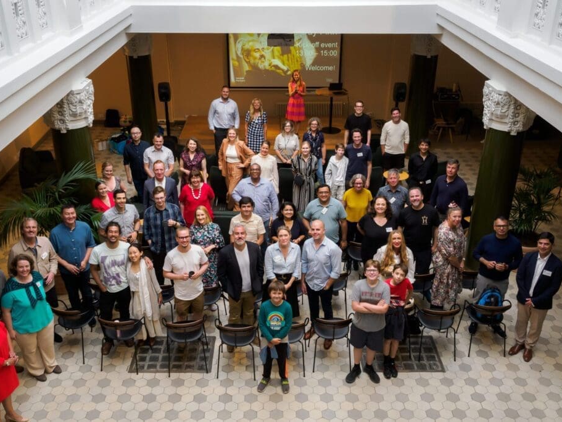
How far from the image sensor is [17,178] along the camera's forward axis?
12869mm

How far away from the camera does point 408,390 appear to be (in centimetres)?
680

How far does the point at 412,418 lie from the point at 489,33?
4.73m

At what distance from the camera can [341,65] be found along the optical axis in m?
16.2

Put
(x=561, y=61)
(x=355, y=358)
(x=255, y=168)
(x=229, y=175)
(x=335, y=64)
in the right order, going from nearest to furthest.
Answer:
(x=561, y=61) < (x=355, y=358) < (x=255, y=168) < (x=229, y=175) < (x=335, y=64)

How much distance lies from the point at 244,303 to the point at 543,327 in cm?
414

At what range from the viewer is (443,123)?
1513 centimetres

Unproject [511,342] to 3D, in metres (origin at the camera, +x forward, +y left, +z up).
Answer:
(7.58, -3.00, -1.71)

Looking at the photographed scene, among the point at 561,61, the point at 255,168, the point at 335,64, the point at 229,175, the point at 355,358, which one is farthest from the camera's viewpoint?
the point at 335,64

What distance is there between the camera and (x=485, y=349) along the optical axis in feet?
24.5

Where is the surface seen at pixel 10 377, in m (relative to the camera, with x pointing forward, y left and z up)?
(5.97, 2.81, -1.73)

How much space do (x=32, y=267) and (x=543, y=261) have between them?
576cm

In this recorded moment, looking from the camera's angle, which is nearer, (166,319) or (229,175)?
(166,319)

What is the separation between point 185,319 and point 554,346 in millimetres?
4777

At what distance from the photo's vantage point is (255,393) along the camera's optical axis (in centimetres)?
674

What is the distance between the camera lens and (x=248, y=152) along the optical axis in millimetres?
9806

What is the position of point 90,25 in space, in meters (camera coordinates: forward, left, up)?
(7.75, 2.56, 2.50)

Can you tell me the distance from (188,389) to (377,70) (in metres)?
12.0

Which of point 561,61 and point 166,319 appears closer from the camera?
point 561,61

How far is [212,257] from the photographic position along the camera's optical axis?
7.44 m

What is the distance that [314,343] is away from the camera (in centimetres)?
750

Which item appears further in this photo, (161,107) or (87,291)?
(161,107)

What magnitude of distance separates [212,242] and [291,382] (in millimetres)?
1969
